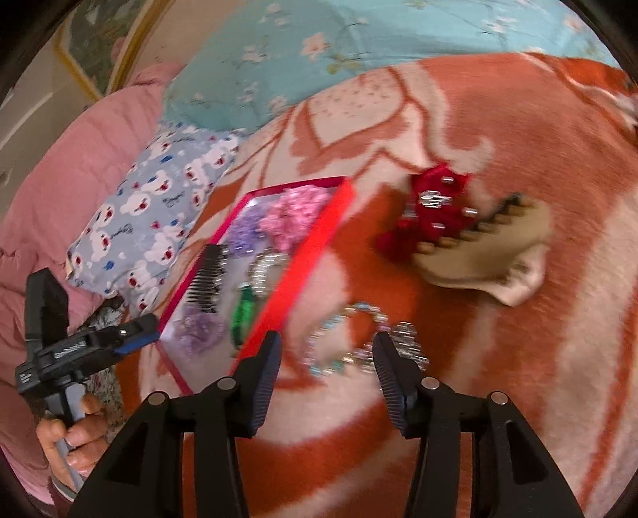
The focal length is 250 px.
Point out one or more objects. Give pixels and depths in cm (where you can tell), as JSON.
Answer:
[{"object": "beaded bracelet", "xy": [351, 339]}, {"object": "box", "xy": [303, 263], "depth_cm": 22.5}, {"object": "red flower clip", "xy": [431, 207], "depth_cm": 19.2}]

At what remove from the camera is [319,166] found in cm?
35.2

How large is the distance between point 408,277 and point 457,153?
0.177 metres

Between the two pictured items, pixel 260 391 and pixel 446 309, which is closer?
pixel 260 391

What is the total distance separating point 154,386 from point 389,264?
342 millimetres

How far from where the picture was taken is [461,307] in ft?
0.492

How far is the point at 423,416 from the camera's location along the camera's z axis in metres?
0.064

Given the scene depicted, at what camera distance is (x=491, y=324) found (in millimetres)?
125

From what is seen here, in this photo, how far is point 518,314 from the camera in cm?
11.4

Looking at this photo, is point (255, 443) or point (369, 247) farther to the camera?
point (369, 247)

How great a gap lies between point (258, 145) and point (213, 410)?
0.582 metres

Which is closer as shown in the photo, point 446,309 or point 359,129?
point 446,309

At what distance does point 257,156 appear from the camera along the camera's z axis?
1.619 feet

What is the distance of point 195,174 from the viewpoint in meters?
0.502

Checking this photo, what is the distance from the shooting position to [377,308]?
7.50 inches

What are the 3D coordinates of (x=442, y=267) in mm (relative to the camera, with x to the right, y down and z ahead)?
(74, -4, 141)

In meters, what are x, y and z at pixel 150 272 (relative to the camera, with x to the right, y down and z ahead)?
(-0.370, -0.001, 0.432)

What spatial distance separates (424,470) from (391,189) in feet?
0.861
